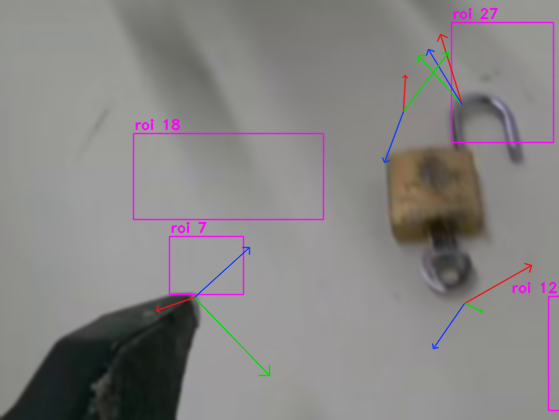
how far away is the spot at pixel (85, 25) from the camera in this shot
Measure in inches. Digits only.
10.1
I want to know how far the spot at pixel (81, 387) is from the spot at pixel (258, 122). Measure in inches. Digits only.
6.0
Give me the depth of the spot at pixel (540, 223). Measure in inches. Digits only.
7.0
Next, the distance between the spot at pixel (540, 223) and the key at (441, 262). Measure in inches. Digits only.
1.1
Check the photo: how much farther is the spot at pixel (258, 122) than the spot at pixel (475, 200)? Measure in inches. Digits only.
1.6
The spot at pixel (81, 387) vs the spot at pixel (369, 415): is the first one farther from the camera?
no
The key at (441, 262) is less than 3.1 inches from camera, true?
no
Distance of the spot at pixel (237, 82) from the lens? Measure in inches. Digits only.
8.9
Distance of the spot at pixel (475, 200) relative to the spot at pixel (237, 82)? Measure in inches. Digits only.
3.6
